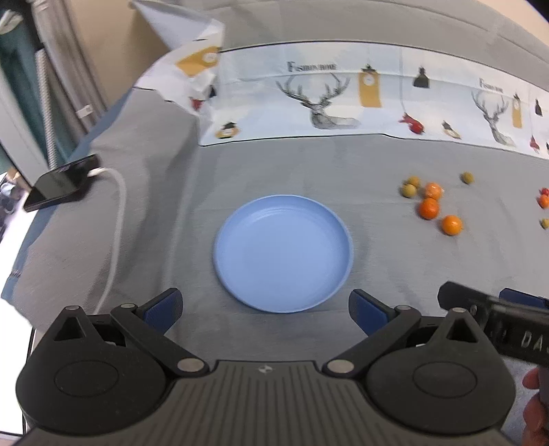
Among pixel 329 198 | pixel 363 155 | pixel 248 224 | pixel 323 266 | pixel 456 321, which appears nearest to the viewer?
pixel 456 321

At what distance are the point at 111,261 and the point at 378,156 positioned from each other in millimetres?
503

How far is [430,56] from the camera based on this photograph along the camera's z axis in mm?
462

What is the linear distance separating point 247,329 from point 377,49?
68.0 cm

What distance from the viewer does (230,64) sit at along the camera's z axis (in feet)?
1.749

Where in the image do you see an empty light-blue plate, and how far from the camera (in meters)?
[240, 240], 0.376 meters

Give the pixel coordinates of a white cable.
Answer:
(118, 219)

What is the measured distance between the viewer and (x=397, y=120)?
1.800 ft

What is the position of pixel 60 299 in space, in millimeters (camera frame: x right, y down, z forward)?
(-210, 71, 187)

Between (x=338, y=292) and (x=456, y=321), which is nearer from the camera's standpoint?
(x=456, y=321)

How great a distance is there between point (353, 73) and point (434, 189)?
370 mm

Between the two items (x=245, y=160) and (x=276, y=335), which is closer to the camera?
(x=276, y=335)

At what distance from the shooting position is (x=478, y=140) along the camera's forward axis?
504 mm

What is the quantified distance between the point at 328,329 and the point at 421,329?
0.238 meters

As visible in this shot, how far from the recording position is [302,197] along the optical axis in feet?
1.314

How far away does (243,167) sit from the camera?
19.25 inches

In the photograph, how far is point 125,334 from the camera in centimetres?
7.3

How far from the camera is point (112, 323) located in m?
0.080

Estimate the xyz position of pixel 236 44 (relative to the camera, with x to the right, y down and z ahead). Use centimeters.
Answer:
(-7.8, -45.0, 49.9)

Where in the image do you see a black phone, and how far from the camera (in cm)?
(58, 187), 25.0 cm
